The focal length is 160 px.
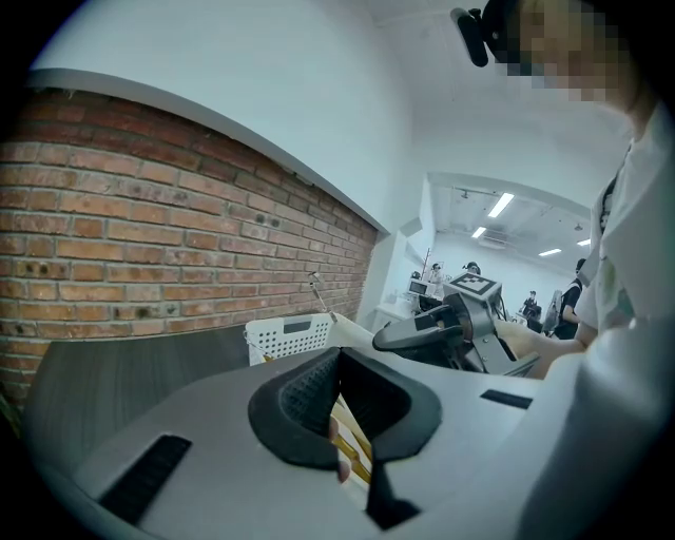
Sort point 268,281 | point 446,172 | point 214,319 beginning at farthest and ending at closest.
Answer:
point 446,172, point 268,281, point 214,319

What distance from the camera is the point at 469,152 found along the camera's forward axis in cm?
108.1

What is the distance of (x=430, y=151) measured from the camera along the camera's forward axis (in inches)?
50.41

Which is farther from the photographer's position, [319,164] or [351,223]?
[351,223]

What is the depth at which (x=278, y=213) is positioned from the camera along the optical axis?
2.098 feet

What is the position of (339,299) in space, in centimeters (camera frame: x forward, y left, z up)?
(121.9, -0.2, -23.1)

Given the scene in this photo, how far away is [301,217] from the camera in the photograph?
0.744 metres

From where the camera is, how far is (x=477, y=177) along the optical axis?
3.632 ft

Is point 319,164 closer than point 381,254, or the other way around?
point 319,164

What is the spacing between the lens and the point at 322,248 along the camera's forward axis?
0.924 m

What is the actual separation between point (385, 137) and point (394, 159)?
0.829 feet

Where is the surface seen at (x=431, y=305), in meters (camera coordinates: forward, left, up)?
(1.317, -0.849, -0.330)

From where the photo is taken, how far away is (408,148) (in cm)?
138.6

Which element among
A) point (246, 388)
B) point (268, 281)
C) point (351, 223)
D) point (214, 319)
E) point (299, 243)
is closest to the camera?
point (246, 388)

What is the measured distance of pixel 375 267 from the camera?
1.532 m

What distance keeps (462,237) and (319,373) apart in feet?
22.128

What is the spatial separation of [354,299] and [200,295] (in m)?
1.203

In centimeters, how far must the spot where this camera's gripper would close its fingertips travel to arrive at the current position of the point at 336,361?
1.8

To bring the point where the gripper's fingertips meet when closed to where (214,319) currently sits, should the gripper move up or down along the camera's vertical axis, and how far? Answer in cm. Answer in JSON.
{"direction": "down", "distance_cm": 13.7}

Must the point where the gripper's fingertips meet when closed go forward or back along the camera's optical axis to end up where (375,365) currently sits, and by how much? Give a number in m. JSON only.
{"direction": "back", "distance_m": 0.030}

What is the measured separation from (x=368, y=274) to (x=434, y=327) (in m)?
1.414

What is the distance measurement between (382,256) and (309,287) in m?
0.868

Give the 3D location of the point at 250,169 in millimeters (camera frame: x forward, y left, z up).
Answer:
(485, 324, 368)

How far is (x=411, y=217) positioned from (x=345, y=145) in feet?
3.150

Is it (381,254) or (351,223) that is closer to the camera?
(351,223)

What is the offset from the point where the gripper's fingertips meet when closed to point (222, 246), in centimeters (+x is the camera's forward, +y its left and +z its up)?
(37.4, 41.7, 13.4)

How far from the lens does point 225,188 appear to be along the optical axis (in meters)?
0.438
